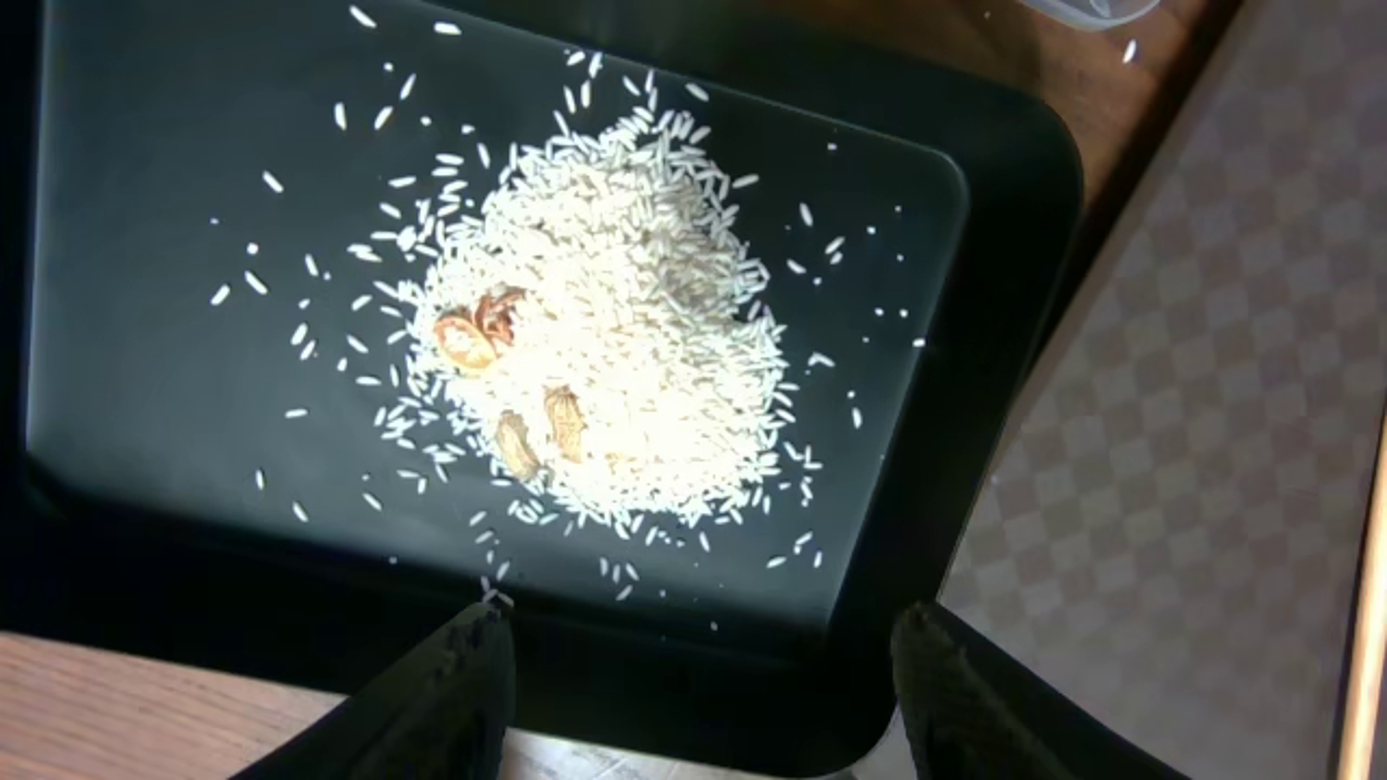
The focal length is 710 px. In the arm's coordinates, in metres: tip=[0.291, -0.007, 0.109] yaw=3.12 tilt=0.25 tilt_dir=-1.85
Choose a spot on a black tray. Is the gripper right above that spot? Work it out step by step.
Black tray: at (161, 570)
Spot straight below the gripper: (671, 427)
Offset right in the image ≈ -0.147 m
Offset up in the image ≈ -0.042 m
Image right, in the arm's axes = (cos(yaw), sin(yaw)) = (cos(3.12), sin(3.12)) = (-1.000, 0.022)
Image up, in the arm's axes = (-sin(yaw), cos(yaw)) = (-0.022, -1.000)
Move = offset right * image right + offset up * image up = -0.147 * (-1.000, 0.022) + (-0.042) * (-0.022, -1.000) = (0.148, 0.039) m
Target = tip + move = (0.291, -0.007) + (0.148, 0.039) = (0.439, 0.032) m
Length of the move = sqrt(0.148^2 + 0.039^2) = 0.153 m
Lined up (within 0.02 m)? 0.153 >= 0.02, so no
